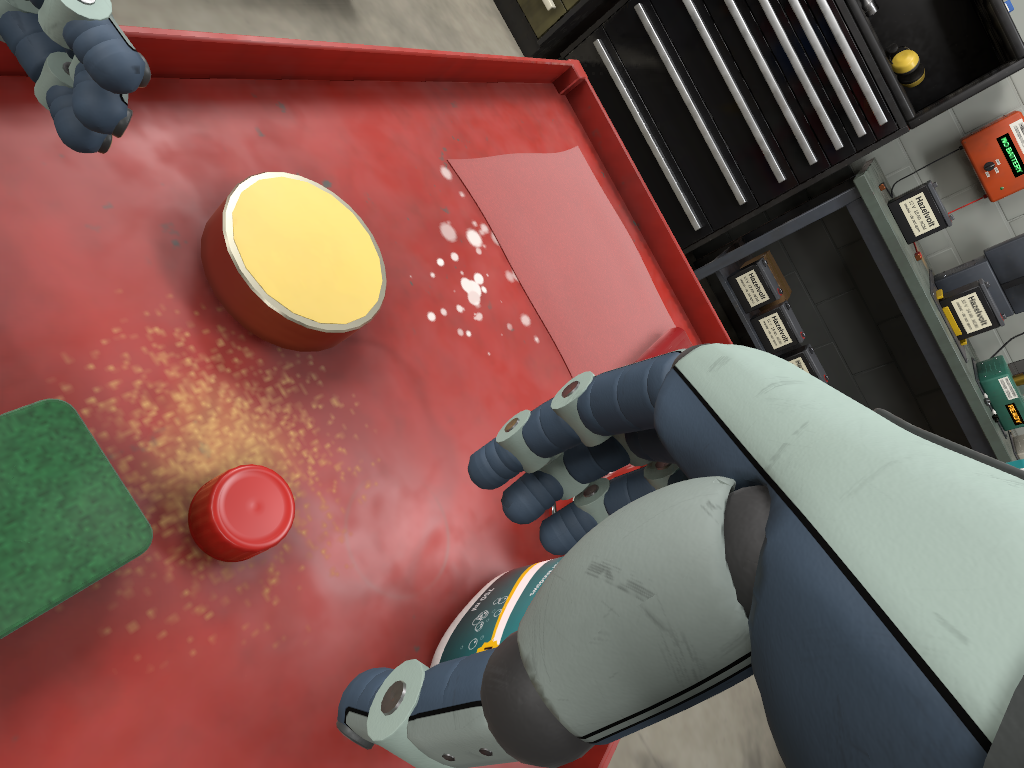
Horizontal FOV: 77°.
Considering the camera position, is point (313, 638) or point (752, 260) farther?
point (752, 260)

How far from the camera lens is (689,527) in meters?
0.077

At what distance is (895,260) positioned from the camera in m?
2.268

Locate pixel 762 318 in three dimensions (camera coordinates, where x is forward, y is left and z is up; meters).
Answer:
(2.687, -1.053, 0.275)

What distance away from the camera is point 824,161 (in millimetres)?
2353

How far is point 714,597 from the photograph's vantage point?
7.4 centimetres

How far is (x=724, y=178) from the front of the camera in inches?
100.25

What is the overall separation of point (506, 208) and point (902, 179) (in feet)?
9.164

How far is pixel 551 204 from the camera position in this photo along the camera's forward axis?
611 millimetres

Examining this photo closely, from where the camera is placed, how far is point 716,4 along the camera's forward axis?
234.3cm

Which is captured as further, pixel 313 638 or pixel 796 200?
pixel 796 200

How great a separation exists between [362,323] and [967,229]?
317.5 cm

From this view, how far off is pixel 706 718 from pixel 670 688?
219.2 cm

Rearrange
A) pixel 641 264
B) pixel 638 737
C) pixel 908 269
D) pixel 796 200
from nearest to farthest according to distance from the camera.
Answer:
pixel 641 264 < pixel 638 737 < pixel 908 269 < pixel 796 200

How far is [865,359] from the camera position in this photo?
310.6 cm

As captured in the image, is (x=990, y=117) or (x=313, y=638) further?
(x=990, y=117)

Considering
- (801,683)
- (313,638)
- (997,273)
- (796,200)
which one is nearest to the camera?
(801,683)

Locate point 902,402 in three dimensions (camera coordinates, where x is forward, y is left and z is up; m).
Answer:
(3.093, -1.889, -0.090)

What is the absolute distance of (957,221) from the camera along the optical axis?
2.726 metres

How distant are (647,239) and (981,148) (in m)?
2.536

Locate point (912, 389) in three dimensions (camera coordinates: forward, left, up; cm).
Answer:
(305.1, -191.2, -2.6)

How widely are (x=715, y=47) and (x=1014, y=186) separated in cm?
129.9

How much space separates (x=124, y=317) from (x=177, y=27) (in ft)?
4.978
